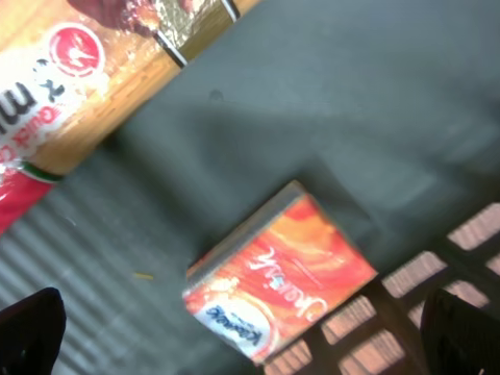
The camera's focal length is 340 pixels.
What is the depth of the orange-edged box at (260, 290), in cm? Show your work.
True span ≈ 7.5 cm
Edges: (213, 331), (336, 226)
Span in pixels = √((336 − 213)² + (331 − 226)²) = 162 px
Distance from the camera = focal length × true span / span in pixels = 340 × 7.5 / 162 = 15.7 cm
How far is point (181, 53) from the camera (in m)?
0.137
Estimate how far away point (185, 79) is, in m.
0.155
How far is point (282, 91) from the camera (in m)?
0.157
